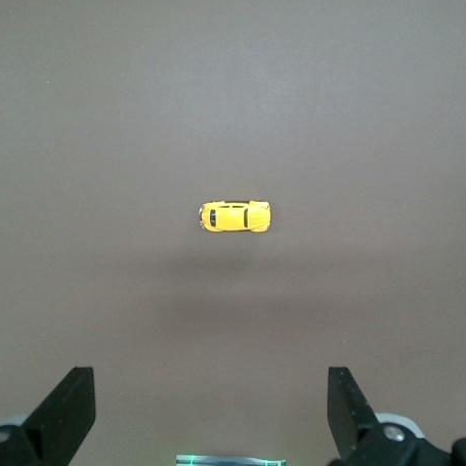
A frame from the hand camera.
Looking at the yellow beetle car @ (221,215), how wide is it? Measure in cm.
About 4.6 cm, judging by the image.
